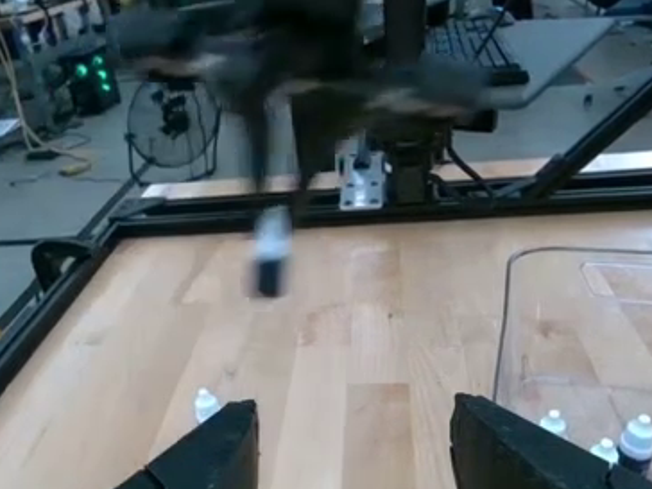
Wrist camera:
Operator: In this camera frame, is the white cap at [640, 432] above or below where the gripper is pointing, i.e. should it move up or down?
A) down B) up
Robot: A
Operator: The white cap at [640, 432] sideways from the fingers: how far?
A) 0.186 m to the left B) 0.186 m to the right
Robot: B
Operator: How far does the arm still need to advance before the fingertips are even with the white cap at [640, 432]?
A) 0.106 m B) 0.191 m
Robot: B
